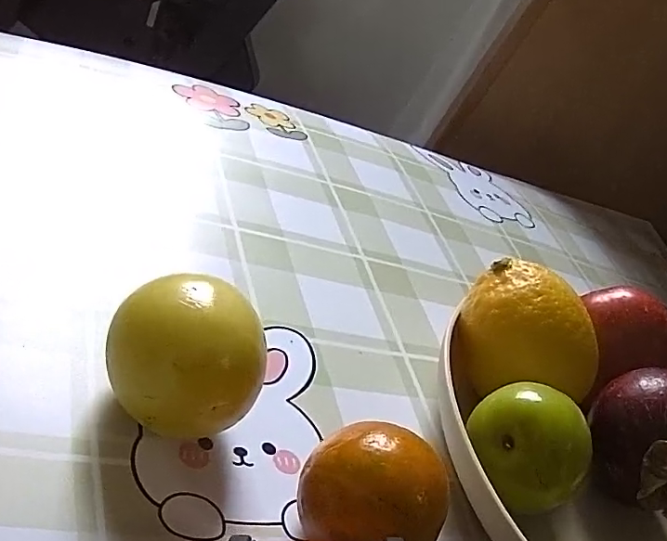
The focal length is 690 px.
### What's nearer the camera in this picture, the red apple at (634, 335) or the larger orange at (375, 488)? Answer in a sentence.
I'd say the larger orange.

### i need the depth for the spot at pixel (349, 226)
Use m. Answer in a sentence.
That's 0.342 metres.

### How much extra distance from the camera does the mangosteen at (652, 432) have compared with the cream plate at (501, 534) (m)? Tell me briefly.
About 0.035 metres.

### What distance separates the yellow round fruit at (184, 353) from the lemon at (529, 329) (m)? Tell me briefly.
About 0.131 metres.

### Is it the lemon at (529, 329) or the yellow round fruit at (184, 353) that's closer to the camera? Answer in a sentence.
That's the yellow round fruit.

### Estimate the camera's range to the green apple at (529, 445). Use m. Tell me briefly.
Looks like 0.211 metres.

